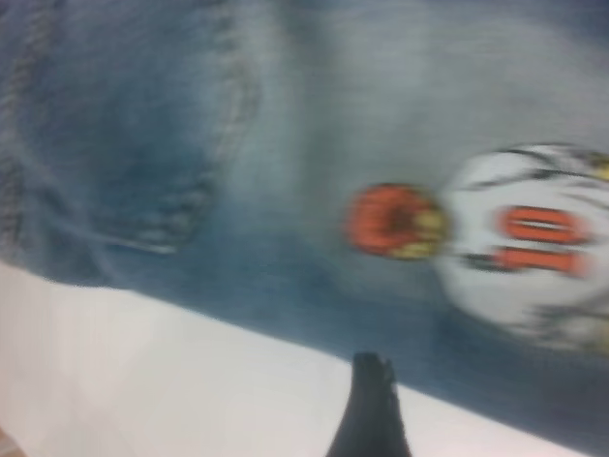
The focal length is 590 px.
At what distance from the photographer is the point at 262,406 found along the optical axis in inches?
9.82

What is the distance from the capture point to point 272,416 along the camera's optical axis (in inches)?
9.74

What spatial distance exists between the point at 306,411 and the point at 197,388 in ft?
0.199

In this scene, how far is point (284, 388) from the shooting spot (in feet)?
0.793

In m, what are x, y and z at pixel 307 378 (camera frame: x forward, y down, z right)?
(0.235, 0.060, 0.001)

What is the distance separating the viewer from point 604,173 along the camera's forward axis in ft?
0.499

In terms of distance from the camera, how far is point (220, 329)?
0.258 meters

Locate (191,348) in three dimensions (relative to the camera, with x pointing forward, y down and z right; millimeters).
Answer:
(270, 55, -52)

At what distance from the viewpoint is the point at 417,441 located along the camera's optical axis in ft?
0.690

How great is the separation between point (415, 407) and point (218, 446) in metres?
0.104

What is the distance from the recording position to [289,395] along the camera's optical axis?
0.791ft

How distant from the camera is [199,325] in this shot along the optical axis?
0.867 ft

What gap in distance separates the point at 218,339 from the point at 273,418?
0.136 ft

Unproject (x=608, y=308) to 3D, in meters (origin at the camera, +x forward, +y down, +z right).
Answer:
(0.156, 0.021, 0.079)

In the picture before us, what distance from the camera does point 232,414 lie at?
0.260 metres
